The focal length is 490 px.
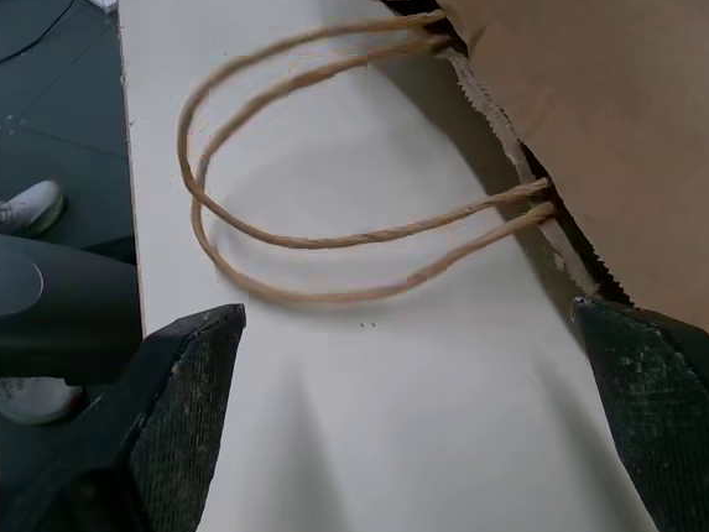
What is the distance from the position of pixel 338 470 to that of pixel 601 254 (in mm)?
94

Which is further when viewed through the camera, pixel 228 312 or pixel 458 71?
pixel 458 71

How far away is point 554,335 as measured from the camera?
150 millimetres

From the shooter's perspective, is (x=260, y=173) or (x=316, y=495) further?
(x=260, y=173)

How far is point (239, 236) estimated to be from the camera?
0.574ft

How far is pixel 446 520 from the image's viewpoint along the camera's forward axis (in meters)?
0.129

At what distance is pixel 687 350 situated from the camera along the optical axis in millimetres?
70

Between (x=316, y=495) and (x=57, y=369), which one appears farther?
(x=57, y=369)

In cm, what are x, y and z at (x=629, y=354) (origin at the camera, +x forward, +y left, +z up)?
(8.3, -4.7, -1.5)

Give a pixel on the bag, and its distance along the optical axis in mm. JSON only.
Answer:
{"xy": [616, 113], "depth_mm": 138}

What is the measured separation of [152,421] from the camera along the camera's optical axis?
0.063 meters

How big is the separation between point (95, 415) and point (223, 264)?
0.107m

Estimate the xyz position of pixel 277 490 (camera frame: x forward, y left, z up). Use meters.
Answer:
(0.135, 0.021, -0.062)

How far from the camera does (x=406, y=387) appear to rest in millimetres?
147

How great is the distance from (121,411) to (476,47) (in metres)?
0.155

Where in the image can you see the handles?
(333, 241)

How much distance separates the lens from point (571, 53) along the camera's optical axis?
14.8 centimetres

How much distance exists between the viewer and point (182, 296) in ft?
0.540

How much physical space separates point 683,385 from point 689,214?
73mm
